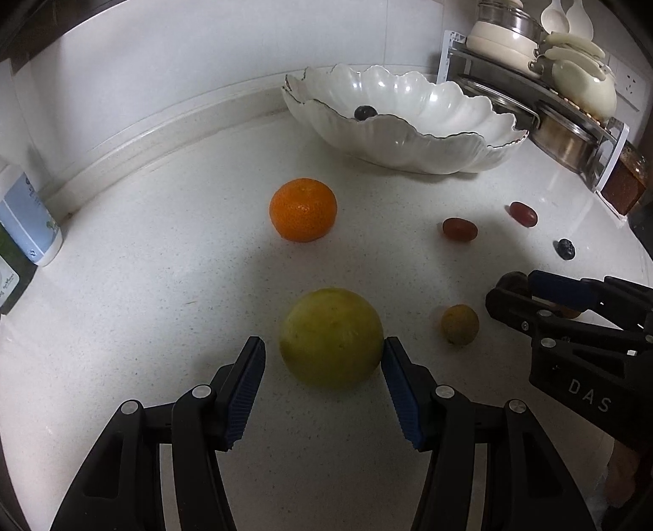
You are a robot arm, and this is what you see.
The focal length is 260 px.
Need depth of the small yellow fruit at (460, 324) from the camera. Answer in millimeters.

Looking through the camera, the small yellow fruit at (460, 324) is about 125 millimeters away.

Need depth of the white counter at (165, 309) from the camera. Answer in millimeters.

Looking through the camera, the white counter at (165, 309) is about 147 millimeters away.

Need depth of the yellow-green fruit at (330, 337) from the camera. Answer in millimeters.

Looking through the camera, the yellow-green fruit at (330, 337) is about 97 millimeters away.

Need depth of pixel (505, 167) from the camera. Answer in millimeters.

Looking through the camera, pixel (505, 167) is about 270 millimeters away.

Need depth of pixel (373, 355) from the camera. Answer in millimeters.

Looking through the camera, pixel (373, 355) is about 103 millimeters away.

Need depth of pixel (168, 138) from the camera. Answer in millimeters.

Looking through the camera, pixel (168, 138) is about 272 millimeters away.

